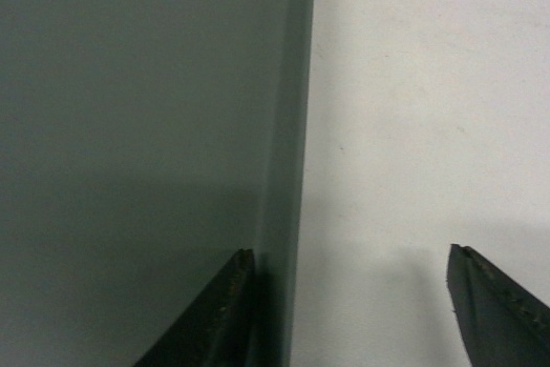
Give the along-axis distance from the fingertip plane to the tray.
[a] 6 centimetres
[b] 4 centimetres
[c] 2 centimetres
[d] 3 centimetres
[a]
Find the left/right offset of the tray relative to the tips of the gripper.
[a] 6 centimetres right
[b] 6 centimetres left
[b]
